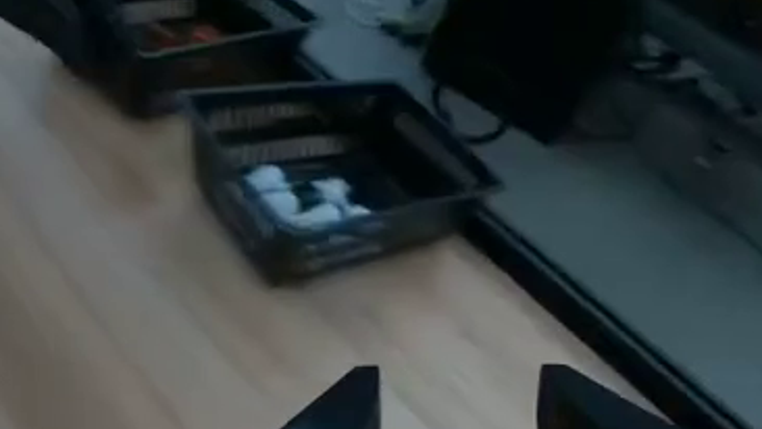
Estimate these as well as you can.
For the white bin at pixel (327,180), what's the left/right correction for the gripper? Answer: That's 5.2 centimetres left.
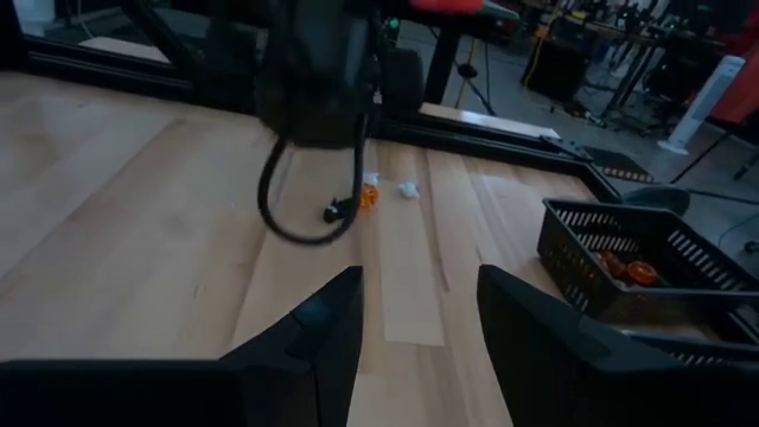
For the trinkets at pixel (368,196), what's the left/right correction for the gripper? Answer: That's 2.7 centimetres left.
